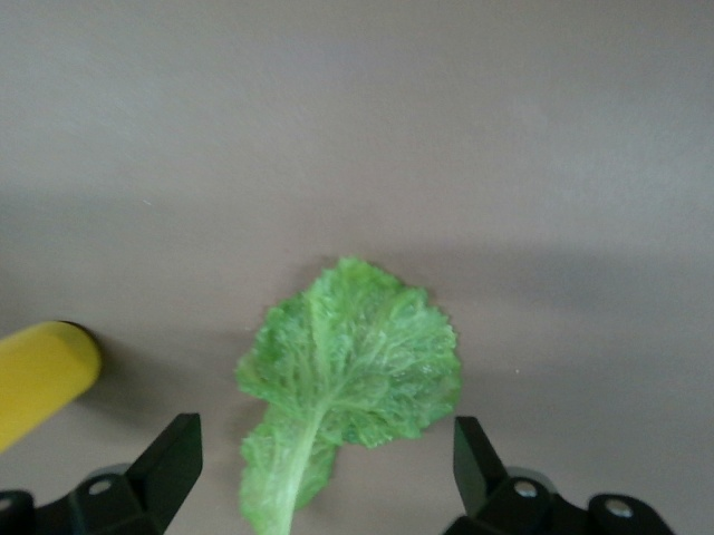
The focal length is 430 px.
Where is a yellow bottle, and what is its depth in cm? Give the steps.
Position in the image: (50, 361)
Opposite edges: (5, 338), (57, 409)
Span in pixels = sqrt((57 - 5)^2 + (409 - 338)^2) = 88 px
Physical span ≈ 4.5 cm
Depth = focal length * physical span / span in pixels = 430 * 4.5 / 88 = 22.0 cm
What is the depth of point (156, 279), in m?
0.249
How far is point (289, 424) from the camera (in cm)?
24.3
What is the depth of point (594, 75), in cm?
22.8
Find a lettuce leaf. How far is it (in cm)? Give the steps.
Position in the image: (350, 361)
Opposite edges: (241, 449), (433, 307)
Span in pixels = sqrt((433 - 241)^2 + (449 - 307)^2) = 239 px
Physical span ≈ 13.8 cm
Depth = focal length * physical span / span in pixels = 430 * 13.8 / 239 = 24.8 cm
